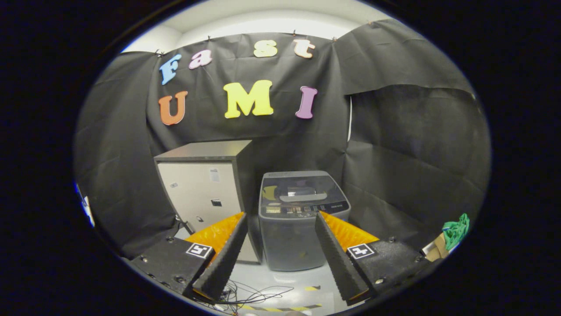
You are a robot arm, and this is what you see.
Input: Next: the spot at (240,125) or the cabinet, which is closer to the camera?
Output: cabinet
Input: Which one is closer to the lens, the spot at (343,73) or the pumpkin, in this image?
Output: pumpkin not visible
